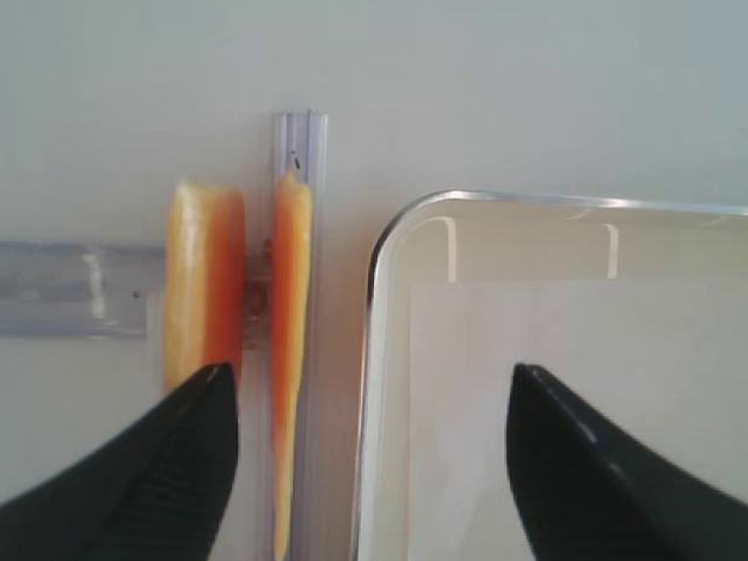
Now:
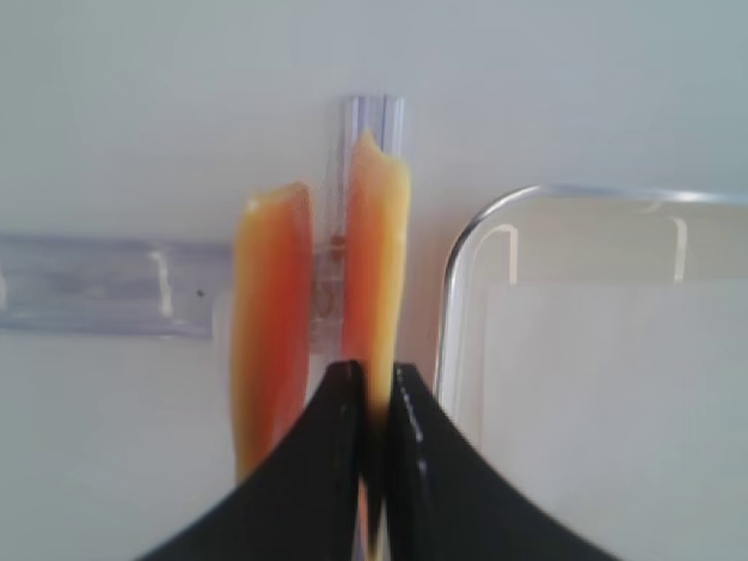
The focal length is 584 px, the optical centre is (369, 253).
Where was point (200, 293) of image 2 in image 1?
[135, 295]
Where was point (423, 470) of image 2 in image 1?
on the gripper
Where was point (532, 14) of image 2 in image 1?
[441, 38]
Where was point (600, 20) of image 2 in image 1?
[500, 45]
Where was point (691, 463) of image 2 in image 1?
hidden
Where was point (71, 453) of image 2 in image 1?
[1, 459]
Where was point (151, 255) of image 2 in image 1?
[84, 258]
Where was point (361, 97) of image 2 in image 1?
[288, 114]
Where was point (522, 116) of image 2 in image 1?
[436, 128]
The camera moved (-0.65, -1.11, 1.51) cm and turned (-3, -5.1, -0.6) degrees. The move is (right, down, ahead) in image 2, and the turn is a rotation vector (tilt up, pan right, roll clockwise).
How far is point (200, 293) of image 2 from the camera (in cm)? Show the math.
In image 1: (135, 295)
Lens distortion: small
With the camera's turn undone = (135, 295) rotated by (3, 5.1, 0.6) degrees = (194, 261)
Shift in y = 261 - 293 = -32 px
Pixels from centre = 261 - 253 = 8 px
Depth = (focal length · move down - pixels from centre · move ahead) / shift = (584 · (-1.11) - 8 · 1.51) / (-32) = (-648.24 - 12.08) / (-32) = -660.32 / (-32) = 20.6 cm
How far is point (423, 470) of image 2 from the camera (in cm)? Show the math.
In image 1: it moves with the camera, so can't triangulate
Estimated depth ≈ 7.8 cm
